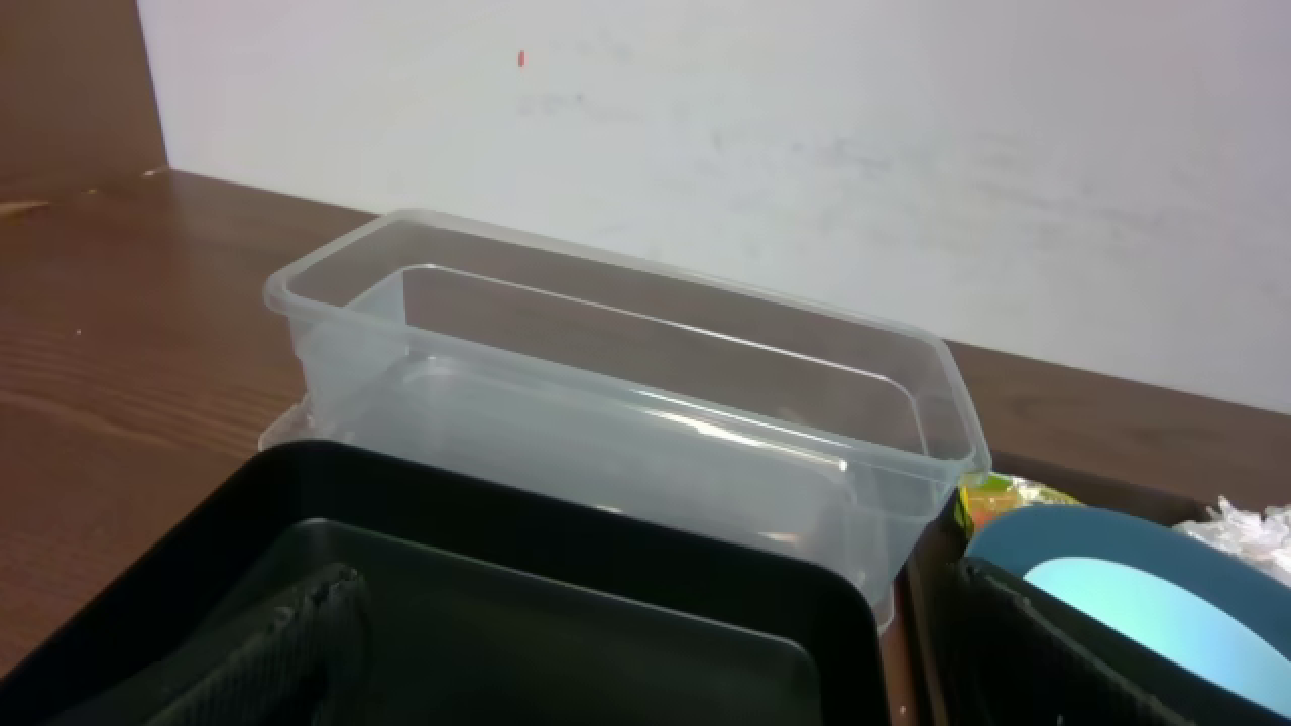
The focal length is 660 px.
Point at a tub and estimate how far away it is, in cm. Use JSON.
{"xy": [628, 426], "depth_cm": 27.3}
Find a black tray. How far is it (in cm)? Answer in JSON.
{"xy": [567, 608], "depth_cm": 28.7}
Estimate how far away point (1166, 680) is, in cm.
6.4
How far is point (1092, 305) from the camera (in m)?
0.579
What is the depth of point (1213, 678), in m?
0.275
